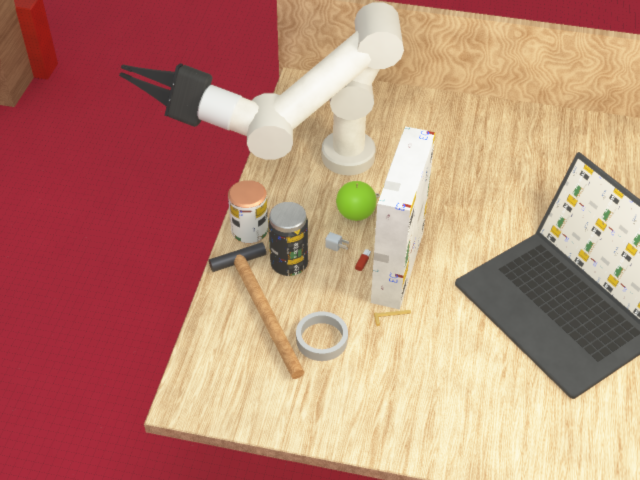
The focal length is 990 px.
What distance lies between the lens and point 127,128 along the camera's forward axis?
3.15 meters

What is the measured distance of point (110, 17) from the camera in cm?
355.4

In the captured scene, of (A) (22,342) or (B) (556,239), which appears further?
(A) (22,342)

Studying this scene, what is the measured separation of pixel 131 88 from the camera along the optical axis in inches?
129.44

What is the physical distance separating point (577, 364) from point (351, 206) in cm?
52.6

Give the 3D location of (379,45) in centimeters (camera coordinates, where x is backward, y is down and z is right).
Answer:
(-184.6, -36.4, 11.1)

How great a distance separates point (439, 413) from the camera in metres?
1.70

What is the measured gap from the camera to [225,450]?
7.806 feet

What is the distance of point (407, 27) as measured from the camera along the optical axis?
2.17 m

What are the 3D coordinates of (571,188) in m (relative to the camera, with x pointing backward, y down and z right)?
(-1.873, -0.098, 0.477)

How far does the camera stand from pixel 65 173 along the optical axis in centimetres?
301.6

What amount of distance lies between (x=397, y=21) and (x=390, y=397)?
0.71 m

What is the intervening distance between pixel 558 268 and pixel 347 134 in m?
0.50

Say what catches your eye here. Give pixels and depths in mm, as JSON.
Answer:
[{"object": "box", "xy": [401, 217], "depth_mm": 1664}]

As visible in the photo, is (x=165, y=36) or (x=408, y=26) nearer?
(x=408, y=26)

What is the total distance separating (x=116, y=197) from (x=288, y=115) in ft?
4.00

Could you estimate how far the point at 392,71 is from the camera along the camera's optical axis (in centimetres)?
226.8

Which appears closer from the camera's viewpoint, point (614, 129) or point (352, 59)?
point (352, 59)
